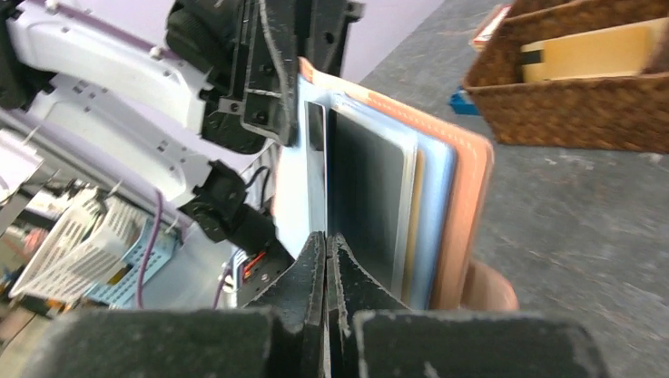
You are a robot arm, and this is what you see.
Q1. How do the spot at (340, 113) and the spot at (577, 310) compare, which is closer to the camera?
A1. spot at (340, 113)

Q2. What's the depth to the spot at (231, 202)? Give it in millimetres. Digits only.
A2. 524

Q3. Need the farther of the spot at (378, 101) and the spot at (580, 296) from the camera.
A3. spot at (580, 296)

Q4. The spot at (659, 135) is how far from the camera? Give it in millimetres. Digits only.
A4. 273

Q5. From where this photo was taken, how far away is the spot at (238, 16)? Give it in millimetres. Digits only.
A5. 300

